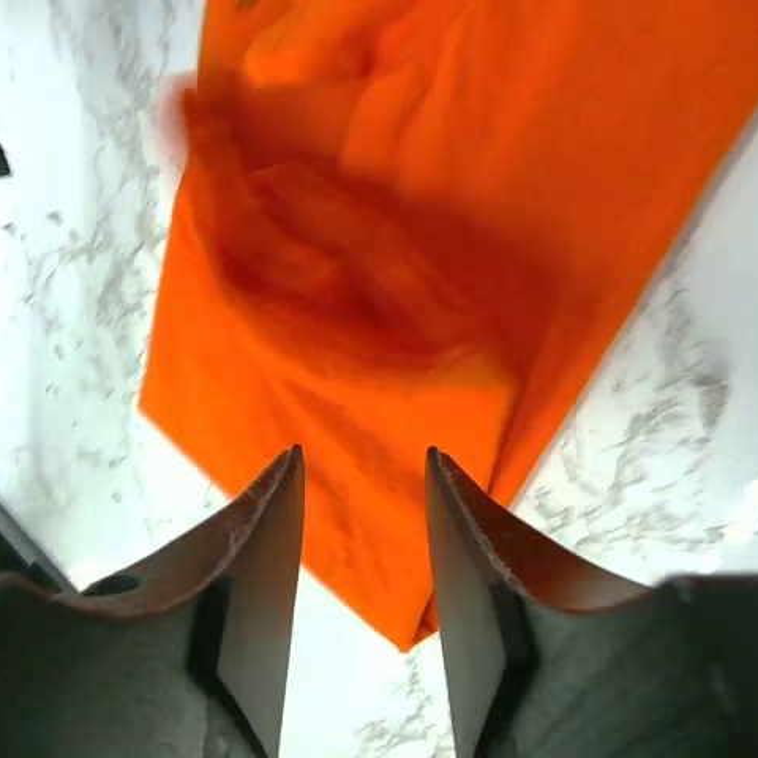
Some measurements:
How far are the pincers' tips from the cloth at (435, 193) in cm? Digits only.
9.9

